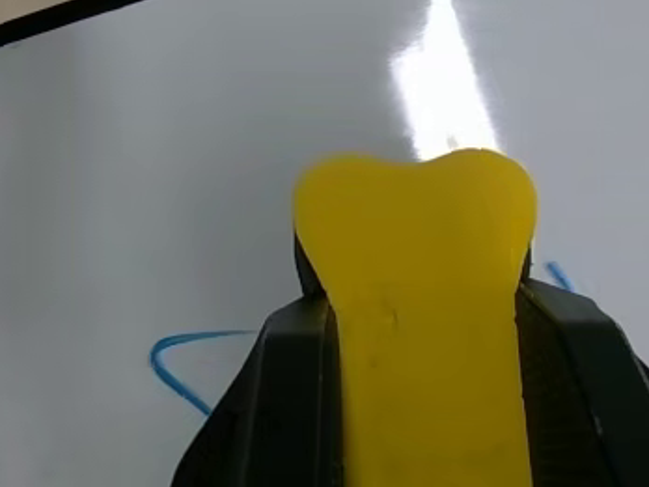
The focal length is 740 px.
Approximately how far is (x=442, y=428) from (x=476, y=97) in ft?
0.218

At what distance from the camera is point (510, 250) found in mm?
93

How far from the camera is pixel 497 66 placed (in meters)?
0.129

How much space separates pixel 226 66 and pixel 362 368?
72 millimetres

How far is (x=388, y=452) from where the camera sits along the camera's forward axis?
3.20 inches

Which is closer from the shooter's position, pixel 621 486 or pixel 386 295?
pixel 621 486

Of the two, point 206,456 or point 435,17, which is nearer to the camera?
point 206,456

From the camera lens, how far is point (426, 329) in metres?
0.089

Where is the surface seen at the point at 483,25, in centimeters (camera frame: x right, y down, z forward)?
(2.9, -3.9, 13.1)

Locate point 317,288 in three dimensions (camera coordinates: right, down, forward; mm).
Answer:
(-1, 6, 95)

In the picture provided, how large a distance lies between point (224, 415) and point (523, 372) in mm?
36

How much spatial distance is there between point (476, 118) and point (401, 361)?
2.24 inches

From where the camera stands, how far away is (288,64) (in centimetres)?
13.4

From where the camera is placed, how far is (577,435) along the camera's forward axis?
0.068 metres

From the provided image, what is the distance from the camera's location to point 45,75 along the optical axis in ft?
0.464

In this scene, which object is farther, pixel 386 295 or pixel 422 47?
pixel 422 47

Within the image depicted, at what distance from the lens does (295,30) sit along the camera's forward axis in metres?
0.136

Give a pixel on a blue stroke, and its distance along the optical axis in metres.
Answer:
(157, 357), 0.126 metres
